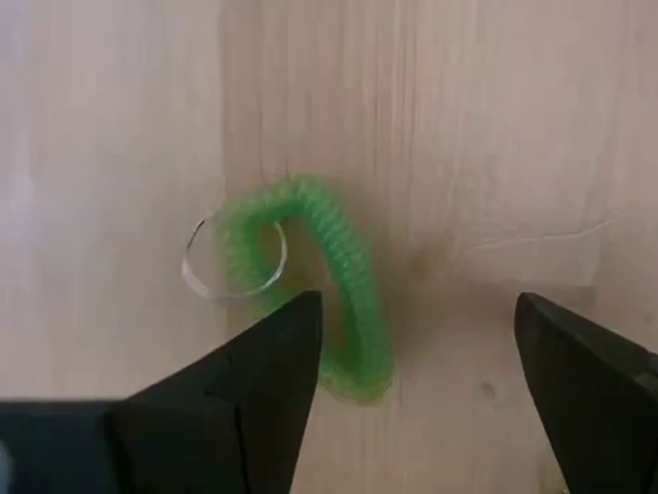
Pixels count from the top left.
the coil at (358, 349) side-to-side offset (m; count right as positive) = -0.016
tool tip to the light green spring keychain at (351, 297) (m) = 0.018
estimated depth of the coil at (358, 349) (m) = 0.112
